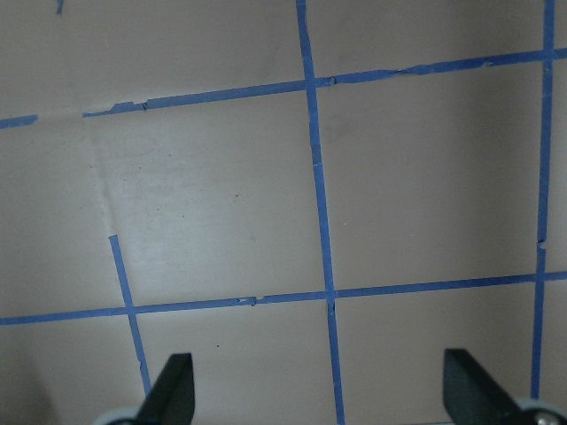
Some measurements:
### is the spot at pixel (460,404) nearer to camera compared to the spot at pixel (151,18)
Yes

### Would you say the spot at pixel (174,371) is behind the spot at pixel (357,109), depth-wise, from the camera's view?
No

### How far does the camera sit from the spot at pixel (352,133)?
43.9 centimeters

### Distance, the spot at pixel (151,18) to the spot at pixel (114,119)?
11.4 centimeters

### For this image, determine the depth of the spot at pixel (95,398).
54.7 centimeters

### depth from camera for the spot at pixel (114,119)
45.0 centimeters

